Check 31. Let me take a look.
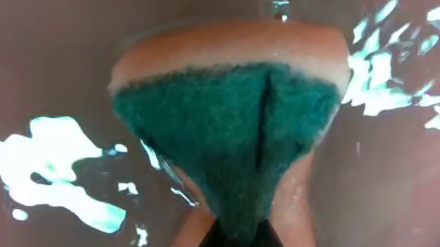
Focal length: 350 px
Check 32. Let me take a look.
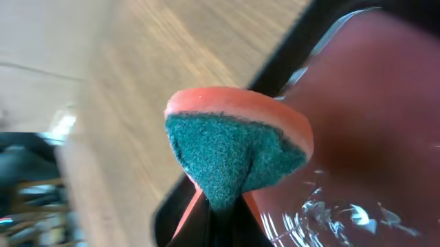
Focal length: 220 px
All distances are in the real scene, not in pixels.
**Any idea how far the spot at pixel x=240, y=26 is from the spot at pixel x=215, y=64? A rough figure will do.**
It's about 4 centimetres.

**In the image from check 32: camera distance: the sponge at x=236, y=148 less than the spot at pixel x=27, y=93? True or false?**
true

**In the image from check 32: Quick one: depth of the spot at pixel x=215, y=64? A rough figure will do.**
About 24 centimetres.

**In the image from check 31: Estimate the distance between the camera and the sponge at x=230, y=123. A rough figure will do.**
9 centimetres.

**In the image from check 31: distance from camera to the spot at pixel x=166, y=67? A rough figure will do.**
It's about 9 centimetres away.

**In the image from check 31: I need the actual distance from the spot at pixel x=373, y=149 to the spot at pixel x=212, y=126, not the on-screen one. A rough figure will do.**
Around 5 centimetres.

